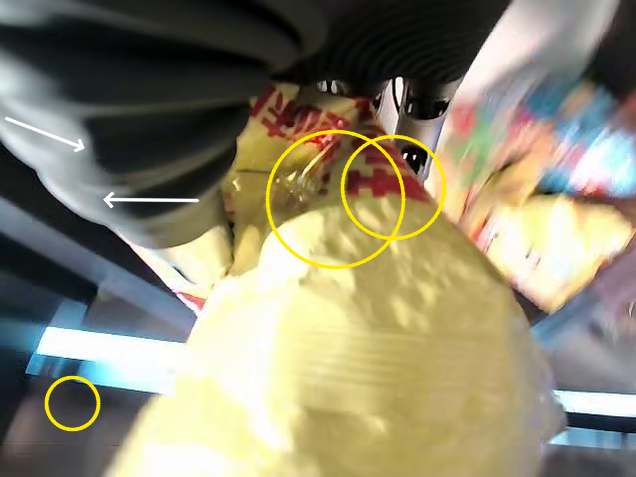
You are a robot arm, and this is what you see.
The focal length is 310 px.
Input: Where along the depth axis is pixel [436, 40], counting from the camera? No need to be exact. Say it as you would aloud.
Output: eight centimetres
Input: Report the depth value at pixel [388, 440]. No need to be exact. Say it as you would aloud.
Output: six centimetres
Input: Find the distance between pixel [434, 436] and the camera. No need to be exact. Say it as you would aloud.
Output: six centimetres
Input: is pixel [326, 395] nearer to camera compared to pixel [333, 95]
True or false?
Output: true
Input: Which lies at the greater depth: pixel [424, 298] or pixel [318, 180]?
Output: pixel [318, 180]
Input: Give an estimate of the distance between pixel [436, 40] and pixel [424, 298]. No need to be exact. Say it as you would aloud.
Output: six centimetres
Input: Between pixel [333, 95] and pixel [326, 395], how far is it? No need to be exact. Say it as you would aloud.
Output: nine centimetres
